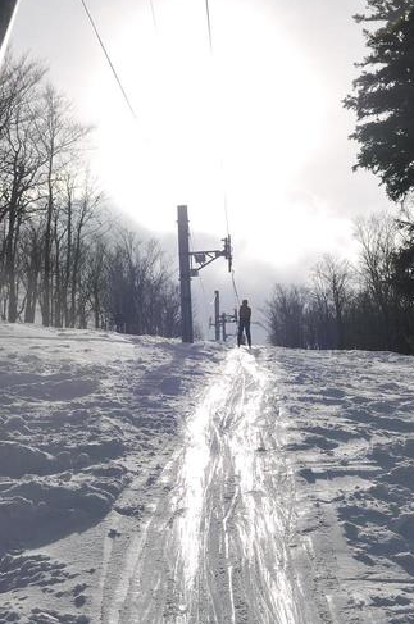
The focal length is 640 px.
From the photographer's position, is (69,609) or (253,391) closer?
(69,609)

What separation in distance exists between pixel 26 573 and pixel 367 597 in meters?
2.30

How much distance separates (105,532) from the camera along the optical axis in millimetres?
4893

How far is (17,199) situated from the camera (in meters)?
33.1

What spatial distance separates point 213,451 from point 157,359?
681 cm

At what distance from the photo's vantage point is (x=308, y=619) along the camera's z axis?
3554 millimetres

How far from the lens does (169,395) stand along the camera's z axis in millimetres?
10231

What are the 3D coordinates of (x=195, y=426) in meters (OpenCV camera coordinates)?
(-0.15, 1.53, 8.36)

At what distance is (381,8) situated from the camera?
29.8 m

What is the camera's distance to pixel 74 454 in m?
6.62

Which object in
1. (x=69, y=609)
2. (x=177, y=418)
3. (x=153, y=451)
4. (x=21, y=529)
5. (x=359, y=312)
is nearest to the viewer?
(x=69, y=609)

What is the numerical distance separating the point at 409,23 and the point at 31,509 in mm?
24645

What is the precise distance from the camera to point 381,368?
1425cm

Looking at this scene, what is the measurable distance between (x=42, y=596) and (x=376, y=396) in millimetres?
7302

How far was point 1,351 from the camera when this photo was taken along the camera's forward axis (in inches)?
453

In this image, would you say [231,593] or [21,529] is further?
[21,529]

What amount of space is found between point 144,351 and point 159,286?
167 ft

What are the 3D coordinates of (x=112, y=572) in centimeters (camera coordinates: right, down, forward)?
(-67, 181, 424)

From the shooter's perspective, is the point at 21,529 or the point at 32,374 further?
the point at 32,374

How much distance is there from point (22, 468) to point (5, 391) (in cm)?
274

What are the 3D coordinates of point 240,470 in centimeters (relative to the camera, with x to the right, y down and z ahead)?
(34, 166, 646)

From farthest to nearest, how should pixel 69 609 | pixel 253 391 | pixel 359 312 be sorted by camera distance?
1. pixel 359 312
2. pixel 253 391
3. pixel 69 609

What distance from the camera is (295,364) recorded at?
574 inches
